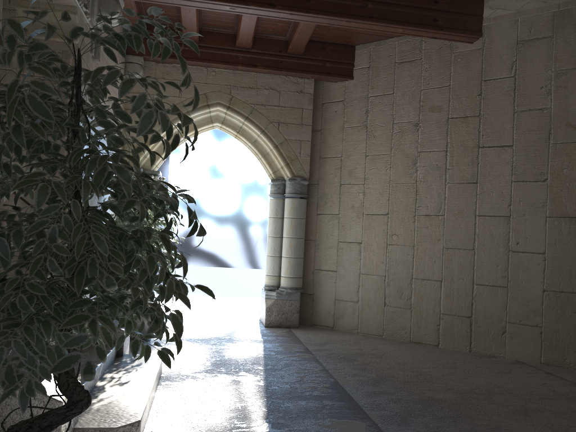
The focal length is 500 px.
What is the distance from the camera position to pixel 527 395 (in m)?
3.54

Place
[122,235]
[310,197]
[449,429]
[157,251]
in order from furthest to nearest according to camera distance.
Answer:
1. [310,197]
2. [449,429]
3. [157,251]
4. [122,235]

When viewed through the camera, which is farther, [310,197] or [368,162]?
[310,197]

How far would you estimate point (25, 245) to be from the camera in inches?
54.2

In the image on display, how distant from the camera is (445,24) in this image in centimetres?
443

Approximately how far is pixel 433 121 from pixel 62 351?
4792 mm

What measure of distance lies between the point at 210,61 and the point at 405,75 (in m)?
2.17

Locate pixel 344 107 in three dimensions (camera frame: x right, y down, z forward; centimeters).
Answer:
(67, -156, 588)

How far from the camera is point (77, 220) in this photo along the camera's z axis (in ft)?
3.86

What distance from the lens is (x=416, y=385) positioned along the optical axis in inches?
143

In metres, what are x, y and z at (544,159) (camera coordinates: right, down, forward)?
(2.39, -0.74, 4.63)

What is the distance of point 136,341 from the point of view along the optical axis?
1.42 m

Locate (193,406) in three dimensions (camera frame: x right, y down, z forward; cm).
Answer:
(-56, 98, 293)

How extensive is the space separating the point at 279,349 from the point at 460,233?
7.11ft

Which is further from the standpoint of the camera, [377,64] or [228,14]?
[377,64]

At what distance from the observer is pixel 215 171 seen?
7.54 meters

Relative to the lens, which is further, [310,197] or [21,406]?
[310,197]

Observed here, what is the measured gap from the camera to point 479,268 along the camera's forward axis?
16.2ft

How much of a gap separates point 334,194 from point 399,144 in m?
0.96

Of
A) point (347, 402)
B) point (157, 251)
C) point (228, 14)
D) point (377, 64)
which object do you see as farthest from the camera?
point (377, 64)

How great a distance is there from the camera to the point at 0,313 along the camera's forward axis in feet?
3.62

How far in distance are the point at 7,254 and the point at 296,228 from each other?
474 cm

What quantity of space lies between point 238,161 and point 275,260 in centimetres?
228
